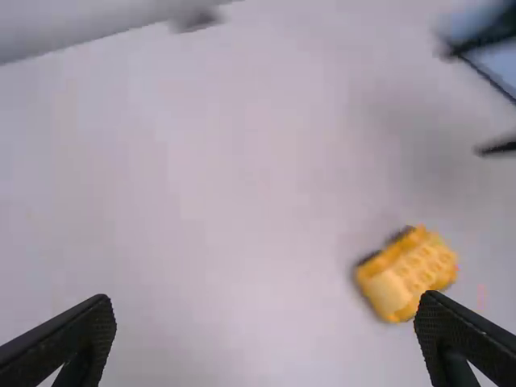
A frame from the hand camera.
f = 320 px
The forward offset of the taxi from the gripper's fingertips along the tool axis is 146 millimeters.
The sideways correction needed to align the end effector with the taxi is 125 millimeters right.
